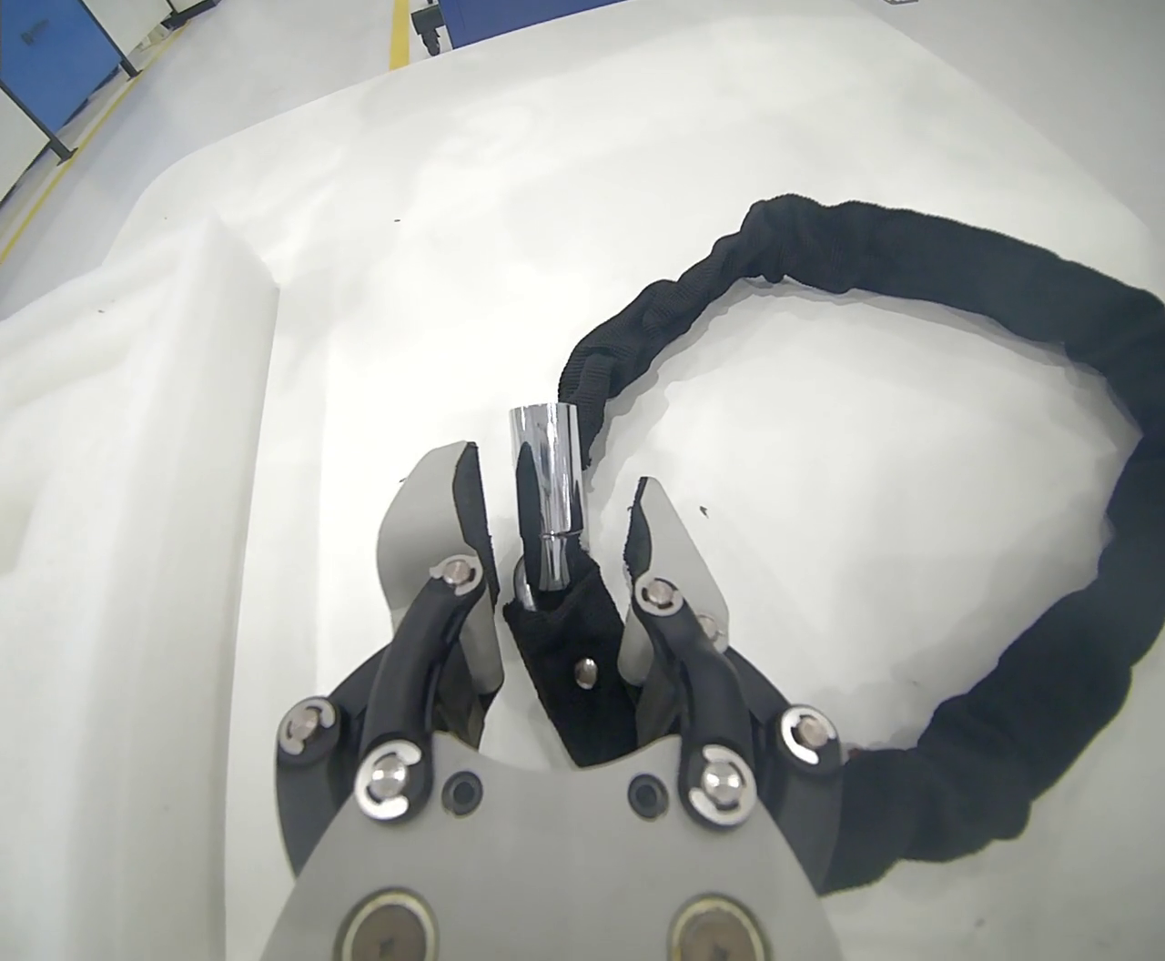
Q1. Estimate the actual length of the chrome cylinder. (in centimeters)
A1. around 4.8 centimeters

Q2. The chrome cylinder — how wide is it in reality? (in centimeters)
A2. About 1.6 centimeters, judging by the image.

